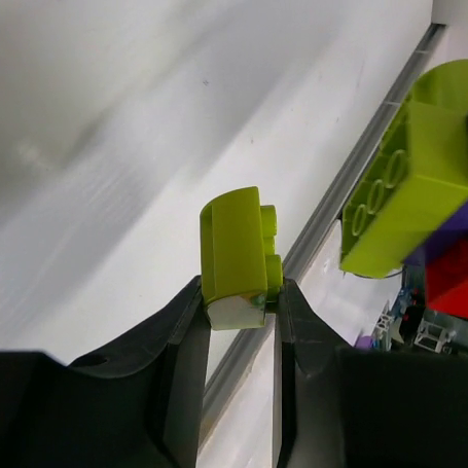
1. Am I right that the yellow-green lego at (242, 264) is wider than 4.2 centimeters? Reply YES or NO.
NO
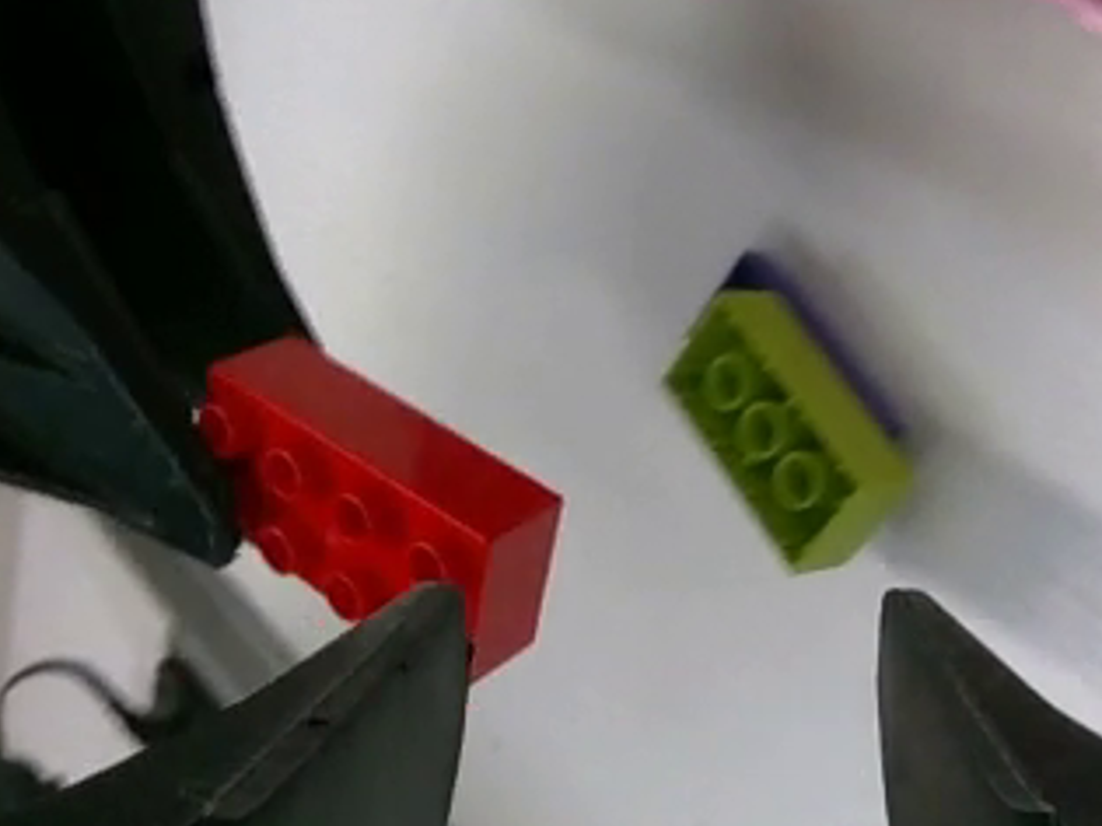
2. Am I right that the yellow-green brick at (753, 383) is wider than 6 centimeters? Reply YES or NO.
NO
